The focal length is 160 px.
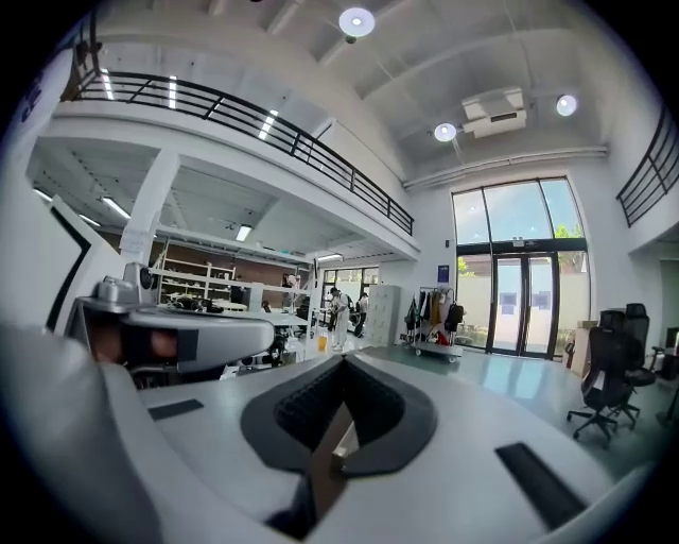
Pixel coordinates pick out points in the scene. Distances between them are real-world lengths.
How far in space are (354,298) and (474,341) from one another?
437.9 centimetres

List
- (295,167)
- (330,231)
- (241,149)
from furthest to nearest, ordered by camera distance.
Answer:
(330,231), (295,167), (241,149)

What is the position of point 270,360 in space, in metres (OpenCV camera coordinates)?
(-0.927, 1.093, 1.779)

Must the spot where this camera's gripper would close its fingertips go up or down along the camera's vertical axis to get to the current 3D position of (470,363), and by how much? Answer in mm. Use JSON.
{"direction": "down", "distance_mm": 1814}

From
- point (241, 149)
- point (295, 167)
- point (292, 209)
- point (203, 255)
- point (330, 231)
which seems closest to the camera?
point (241, 149)

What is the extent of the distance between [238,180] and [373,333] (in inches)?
194.04

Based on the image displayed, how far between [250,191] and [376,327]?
4.691 metres

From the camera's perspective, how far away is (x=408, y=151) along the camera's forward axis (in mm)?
4289

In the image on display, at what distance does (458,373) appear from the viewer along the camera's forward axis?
2217 mm

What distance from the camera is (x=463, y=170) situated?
342.2cm

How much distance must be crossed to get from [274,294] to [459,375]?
6822 millimetres

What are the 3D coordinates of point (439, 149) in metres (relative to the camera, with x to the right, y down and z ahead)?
(3.044, -3.947, 3.869)

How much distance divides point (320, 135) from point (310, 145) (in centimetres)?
134.0

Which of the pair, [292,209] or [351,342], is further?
[351,342]

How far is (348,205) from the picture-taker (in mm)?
2615

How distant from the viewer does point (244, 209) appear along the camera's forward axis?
2921 mm

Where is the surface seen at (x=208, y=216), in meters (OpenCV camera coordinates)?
(-3.228, -1.381, 3.050)

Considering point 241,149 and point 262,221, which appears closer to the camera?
point 241,149

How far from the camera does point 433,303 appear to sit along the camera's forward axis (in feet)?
11.839

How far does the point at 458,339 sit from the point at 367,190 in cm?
455.3

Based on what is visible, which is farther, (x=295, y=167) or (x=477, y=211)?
(x=477, y=211)

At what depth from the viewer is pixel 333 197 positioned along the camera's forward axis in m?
2.403

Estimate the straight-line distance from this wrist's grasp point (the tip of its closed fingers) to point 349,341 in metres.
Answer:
5.246

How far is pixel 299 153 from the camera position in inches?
94.33

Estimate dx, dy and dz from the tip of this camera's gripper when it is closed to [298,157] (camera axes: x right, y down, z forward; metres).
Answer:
(-0.693, -1.867, 2.033)

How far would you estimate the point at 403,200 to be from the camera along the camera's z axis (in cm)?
474.8

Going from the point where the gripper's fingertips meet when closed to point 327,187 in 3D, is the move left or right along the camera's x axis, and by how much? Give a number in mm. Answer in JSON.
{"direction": "left", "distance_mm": 235}
